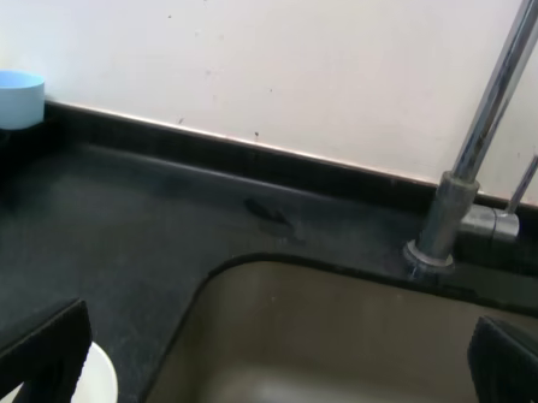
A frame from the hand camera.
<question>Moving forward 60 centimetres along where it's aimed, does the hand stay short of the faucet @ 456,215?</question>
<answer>No.</answer>
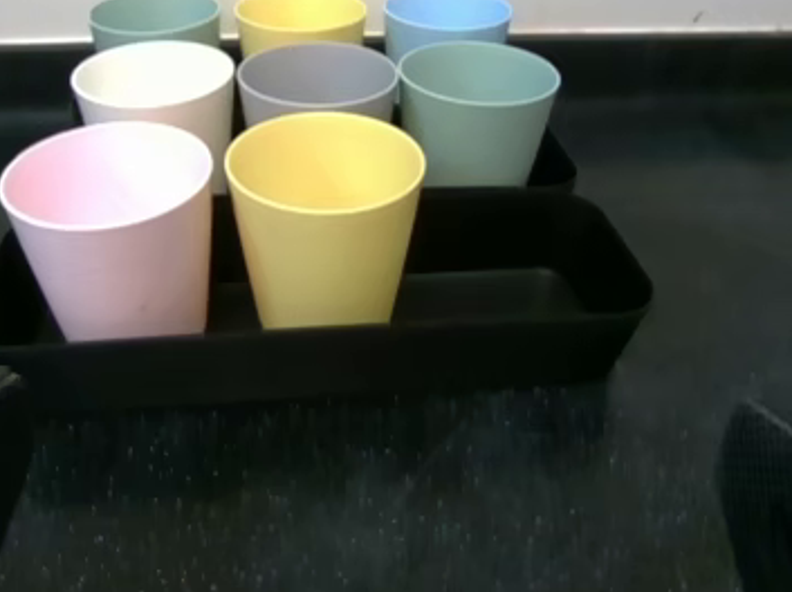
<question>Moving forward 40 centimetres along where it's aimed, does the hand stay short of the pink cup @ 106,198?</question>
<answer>No.</answer>
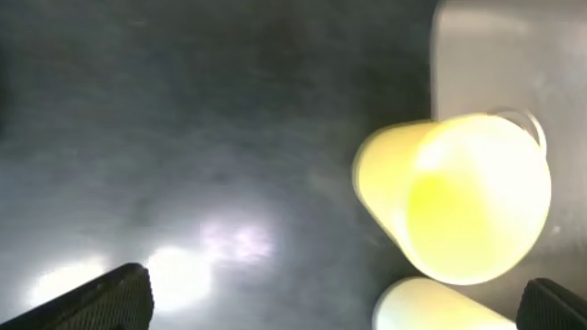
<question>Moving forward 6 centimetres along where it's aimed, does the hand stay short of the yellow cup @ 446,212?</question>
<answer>Yes.</answer>
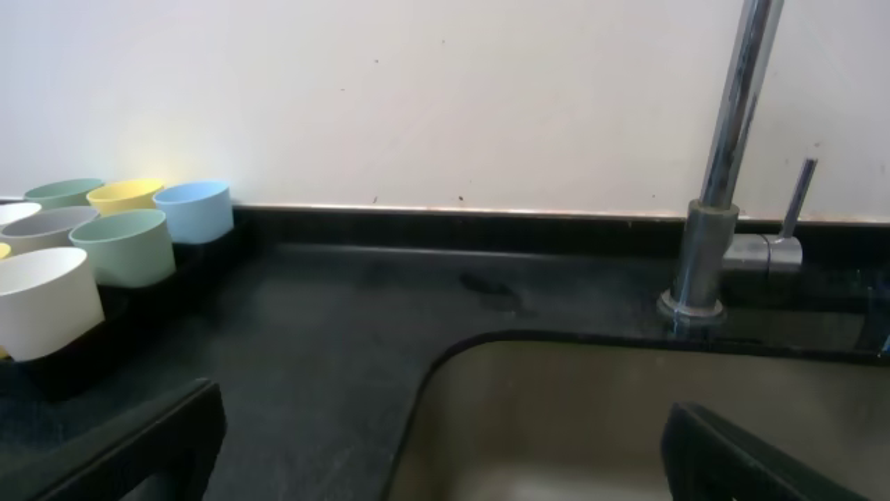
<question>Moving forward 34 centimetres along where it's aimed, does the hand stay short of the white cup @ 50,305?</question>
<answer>No.</answer>
